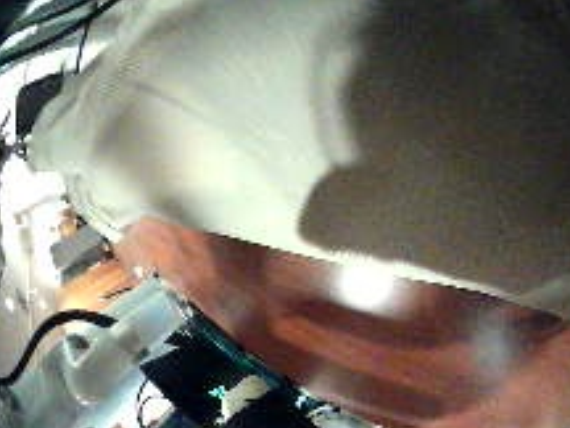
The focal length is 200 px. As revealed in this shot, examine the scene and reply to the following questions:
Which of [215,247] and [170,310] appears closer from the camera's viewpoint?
[215,247]

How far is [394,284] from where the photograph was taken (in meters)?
0.08

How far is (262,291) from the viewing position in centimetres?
13.3

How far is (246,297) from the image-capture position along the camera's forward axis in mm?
147

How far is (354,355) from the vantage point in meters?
0.11

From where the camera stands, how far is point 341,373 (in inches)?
4.85

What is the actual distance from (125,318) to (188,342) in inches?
7.48

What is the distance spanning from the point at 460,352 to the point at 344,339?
0.07 metres

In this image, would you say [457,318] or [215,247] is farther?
[215,247]

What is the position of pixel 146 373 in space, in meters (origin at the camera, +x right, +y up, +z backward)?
(-0.333, -0.351, -0.313)

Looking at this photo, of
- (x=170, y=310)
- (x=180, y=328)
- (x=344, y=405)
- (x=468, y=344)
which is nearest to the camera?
(x=468, y=344)

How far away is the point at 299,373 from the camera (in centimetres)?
15.4

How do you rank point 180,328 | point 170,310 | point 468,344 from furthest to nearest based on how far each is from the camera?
point 180,328, point 170,310, point 468,344

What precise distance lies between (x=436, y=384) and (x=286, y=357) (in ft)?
0.42

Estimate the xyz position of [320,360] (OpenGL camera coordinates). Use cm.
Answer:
(2.7, -11.5, -12.9)

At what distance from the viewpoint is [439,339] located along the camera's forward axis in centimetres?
7.3

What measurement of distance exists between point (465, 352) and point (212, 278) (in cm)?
19.3

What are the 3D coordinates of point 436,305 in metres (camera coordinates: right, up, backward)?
(0.071, -0.041, -0.071)

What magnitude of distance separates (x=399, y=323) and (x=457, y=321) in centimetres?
3.1

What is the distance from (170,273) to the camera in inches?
8.71

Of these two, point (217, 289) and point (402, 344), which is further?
point (217, 289)

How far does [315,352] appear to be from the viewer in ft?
0.42

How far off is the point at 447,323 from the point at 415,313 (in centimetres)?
1.8
